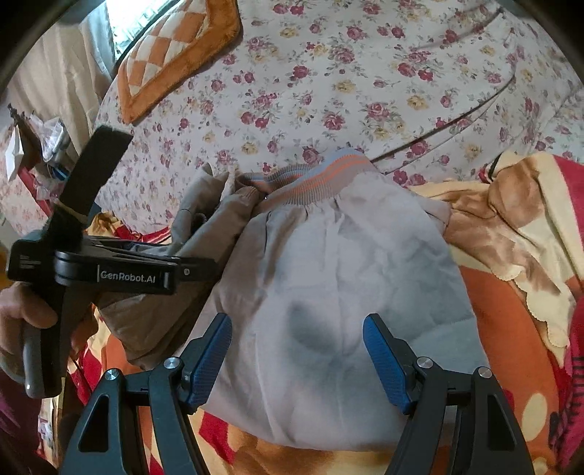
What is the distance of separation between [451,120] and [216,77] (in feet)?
1.261

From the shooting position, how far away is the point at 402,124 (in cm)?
22.8

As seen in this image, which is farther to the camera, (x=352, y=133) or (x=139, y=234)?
(x=139, y=234)

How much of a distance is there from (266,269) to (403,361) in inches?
6.33

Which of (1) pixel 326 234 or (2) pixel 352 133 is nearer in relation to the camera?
(1) pixel 326 234

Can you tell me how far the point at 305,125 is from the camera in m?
0.280

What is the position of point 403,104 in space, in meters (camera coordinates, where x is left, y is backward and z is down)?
(-0.143, -0.216, -0.200)

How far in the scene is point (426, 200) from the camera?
0.191m

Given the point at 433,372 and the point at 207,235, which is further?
the point at 207,235

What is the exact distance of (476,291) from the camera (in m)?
0.147

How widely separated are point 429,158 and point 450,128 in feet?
0.178

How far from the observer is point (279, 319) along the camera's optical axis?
0.170m

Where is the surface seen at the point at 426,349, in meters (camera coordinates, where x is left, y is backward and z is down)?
(-0.073, -0.101, 0.050)

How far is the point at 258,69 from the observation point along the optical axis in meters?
0.265

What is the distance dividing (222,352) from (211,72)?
1.452 ft

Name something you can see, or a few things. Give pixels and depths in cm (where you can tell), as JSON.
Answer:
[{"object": "grey garment", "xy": [339, 292], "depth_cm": 16.3}, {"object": "orange patterned blanket", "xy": [511, 329]}, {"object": "flowered quilt", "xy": [365, 73], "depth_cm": 22.1}]

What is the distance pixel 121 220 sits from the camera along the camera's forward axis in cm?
58.6

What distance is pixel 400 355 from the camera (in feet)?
0.255
